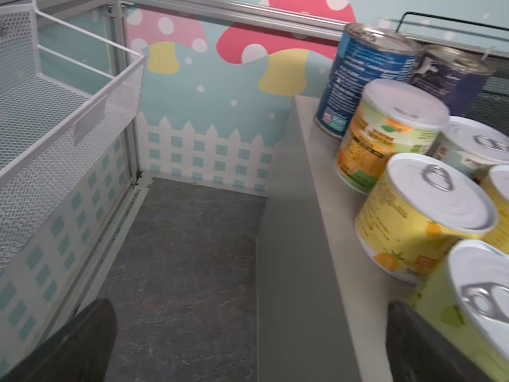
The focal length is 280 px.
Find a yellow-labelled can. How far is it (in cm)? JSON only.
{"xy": [425, 208], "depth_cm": 18.2}
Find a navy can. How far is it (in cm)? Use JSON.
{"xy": [375, 54], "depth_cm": 28.3}
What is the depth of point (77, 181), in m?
0.26
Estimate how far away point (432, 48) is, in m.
0.32
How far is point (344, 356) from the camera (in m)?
0.18
